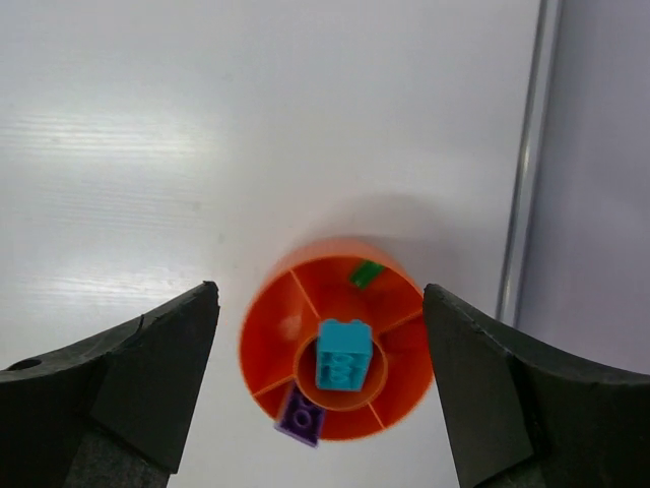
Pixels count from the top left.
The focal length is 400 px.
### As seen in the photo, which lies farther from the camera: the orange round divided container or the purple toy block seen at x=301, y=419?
The orange round divided container

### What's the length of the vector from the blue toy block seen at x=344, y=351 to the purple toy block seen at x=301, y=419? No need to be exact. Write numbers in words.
Ninety-one millimetres

